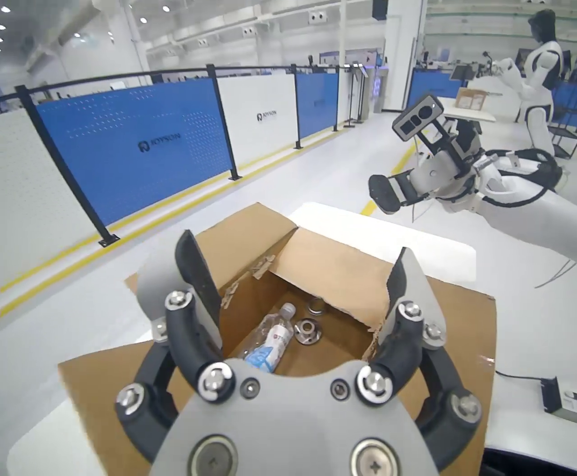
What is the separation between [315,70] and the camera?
3279 millimetres

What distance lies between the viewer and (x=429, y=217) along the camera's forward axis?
1915 mm

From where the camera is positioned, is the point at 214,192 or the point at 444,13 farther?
the point at 444,13

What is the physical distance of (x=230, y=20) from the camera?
18.176 ft

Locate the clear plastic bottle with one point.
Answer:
(268,342)

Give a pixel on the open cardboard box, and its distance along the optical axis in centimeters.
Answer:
(323, 271), 39.1 centimeters

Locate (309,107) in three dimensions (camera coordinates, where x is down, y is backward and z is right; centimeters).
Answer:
(-210.1, -341.1, 25.6)

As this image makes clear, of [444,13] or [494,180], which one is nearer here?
[494,180]

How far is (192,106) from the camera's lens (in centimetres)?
196.8

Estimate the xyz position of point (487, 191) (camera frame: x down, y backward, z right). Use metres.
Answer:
(-0.068, -0.302, 0.284)

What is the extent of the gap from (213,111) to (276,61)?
577.8cm

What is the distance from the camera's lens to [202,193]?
7.733 ft

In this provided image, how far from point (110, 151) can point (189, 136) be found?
2.238 feet

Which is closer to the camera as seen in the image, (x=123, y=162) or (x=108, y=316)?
(x=108, y=316)

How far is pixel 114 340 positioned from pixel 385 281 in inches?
56.79

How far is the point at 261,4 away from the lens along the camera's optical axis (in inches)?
209.61

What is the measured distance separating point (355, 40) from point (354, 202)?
6246mm

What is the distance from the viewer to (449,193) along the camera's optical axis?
30.3 centimetres

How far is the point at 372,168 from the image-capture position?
9.247 ft
